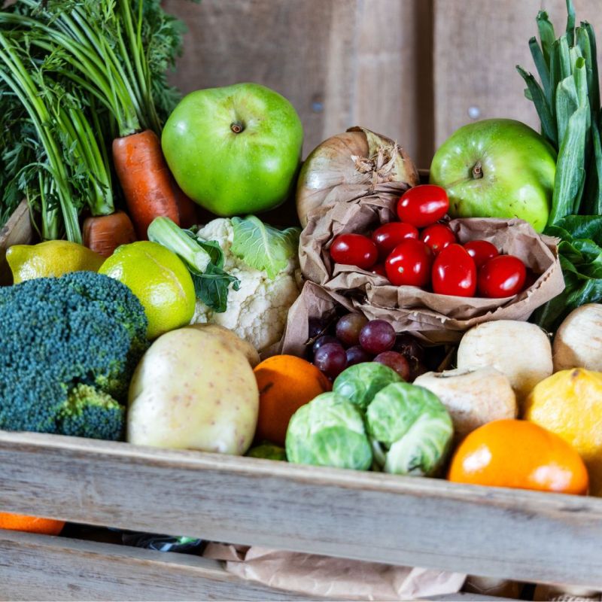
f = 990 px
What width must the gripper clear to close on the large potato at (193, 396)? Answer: It's about 6.9 centimetres across.
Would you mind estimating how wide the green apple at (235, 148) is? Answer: Something like 9.4 centimetres.
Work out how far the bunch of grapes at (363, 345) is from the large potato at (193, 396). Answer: Roughly 12.4 centimetres.
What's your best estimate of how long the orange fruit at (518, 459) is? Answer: Looks like 6.5 centimetres.
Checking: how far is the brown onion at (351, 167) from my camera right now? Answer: That's 67.5 centimetres.
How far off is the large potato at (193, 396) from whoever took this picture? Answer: The camera is 52.6 centimetres from the large potato at (193, 396).
